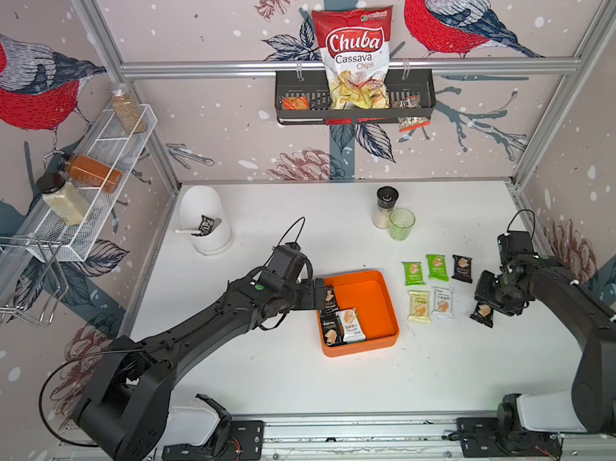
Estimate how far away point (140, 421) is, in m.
0.410
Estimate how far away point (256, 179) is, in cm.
126.5
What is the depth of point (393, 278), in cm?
99.8
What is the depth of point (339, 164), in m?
1.233
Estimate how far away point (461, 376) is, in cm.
83.5
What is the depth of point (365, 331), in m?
0.888
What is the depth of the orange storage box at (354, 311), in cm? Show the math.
Opposite edges: (317, 317), (391, 305)
True span ≈ 19.8 cm
Span in pixels = sqrt((391 - 317)^2 + (317 - 305)^2) = 75 px
Focal length ≈ 360 px
Distance = focal length * true span / span in pixels = 360 * 19.8 / 75 = 95.0 cm
